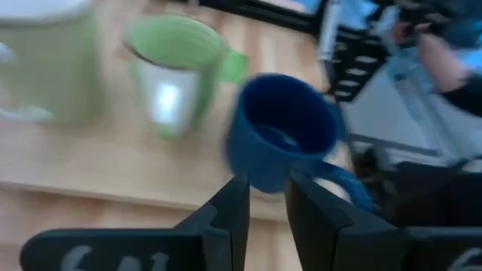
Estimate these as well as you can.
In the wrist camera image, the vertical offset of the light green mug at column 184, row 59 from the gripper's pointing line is 1.8 in up.
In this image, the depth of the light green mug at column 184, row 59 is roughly 10.4 in.
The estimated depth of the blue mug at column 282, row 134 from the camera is 11.9 in.
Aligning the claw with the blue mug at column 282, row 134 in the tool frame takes 1.4 in right and 1.7 in down.
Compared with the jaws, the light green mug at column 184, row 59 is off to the left.
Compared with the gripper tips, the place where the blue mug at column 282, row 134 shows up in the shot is higher.
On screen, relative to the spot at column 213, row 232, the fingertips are higher.
